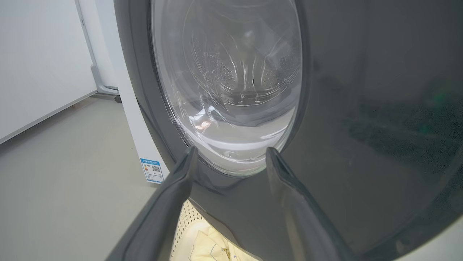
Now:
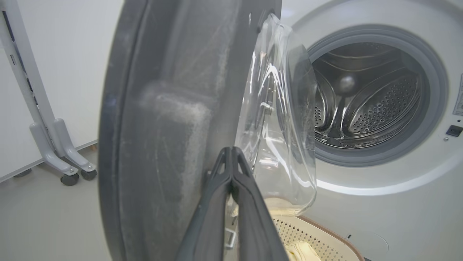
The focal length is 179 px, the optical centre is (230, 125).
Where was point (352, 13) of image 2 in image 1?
out of view
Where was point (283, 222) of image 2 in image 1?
hidden
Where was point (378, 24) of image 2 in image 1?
out of view
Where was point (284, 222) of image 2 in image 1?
hidden
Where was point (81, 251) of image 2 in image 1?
out of view
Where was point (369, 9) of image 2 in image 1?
out of view
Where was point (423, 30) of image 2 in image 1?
out of view
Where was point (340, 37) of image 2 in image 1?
out of view
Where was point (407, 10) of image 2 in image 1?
out of view
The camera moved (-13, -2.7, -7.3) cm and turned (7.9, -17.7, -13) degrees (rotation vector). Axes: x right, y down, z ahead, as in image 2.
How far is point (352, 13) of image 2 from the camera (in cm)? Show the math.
Same point in image 1: out of view, so can't triangulate
Depth ≈ 34.3 cm
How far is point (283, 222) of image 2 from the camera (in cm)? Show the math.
Same point in image 1: hidden, so can't triangulate
Depth ≈ 53.7 cm
